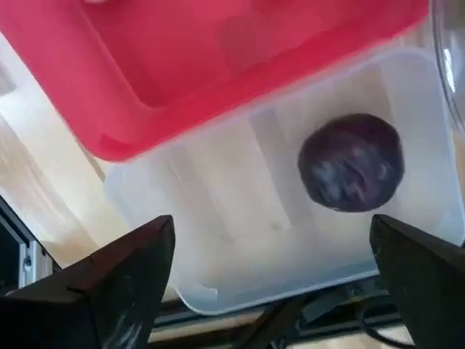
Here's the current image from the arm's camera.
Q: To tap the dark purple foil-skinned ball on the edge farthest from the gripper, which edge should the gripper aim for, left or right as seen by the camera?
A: right
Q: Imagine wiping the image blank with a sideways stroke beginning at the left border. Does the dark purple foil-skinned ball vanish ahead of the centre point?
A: no
